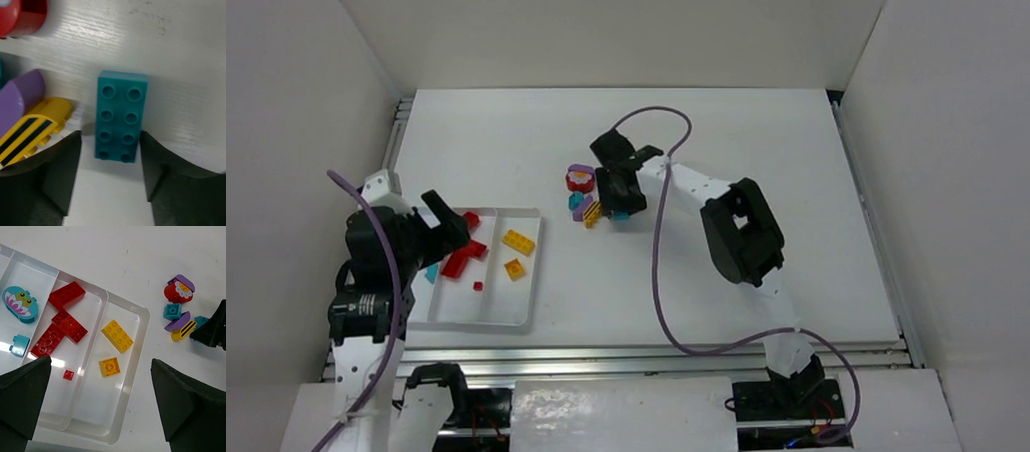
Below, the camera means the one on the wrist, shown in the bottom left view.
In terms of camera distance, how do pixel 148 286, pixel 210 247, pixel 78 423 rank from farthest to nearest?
pixel 210 247 > pixel 148 286 > pixel 78 423

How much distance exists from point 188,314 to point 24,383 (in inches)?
16.25

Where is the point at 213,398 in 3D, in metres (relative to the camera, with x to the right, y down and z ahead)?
(0.037, 0.022, 0.069)

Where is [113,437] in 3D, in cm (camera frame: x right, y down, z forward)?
(0.0, 18.1, 33.5)

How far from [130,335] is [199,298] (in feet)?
0.795

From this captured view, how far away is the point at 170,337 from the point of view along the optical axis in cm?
44.6

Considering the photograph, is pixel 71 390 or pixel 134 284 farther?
pixel 134 284

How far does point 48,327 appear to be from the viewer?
1.119 feet

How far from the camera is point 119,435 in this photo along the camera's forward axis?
327mm

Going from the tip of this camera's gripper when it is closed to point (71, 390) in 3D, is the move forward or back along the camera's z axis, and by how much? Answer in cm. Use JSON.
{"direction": "forward", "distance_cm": 19.0}

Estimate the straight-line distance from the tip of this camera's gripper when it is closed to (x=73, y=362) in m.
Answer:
0.211

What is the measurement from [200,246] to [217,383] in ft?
1.271

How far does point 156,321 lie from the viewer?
43.9cm

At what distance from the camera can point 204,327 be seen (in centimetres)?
41.7

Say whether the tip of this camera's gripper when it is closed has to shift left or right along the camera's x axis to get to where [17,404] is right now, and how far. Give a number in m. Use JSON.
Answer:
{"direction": "left", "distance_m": 0.039}

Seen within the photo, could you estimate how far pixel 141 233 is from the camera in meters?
0.466

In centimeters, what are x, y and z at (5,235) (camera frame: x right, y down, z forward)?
(-20.3, -19.7, 34.2)

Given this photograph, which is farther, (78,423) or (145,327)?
(145,327)

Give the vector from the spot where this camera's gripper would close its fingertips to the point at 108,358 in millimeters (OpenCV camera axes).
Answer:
(1, 21, 229)

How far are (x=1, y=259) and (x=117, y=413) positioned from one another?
361mm

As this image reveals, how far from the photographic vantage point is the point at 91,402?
351 millimetres

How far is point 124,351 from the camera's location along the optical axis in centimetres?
37.4

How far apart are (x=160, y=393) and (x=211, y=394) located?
49mm

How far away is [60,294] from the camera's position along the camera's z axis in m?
0.322

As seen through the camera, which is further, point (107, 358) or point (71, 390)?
point (107, 358)

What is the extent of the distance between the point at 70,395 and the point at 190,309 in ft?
1.189

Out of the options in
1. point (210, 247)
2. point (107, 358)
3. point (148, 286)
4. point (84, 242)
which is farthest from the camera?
point (210, 247)
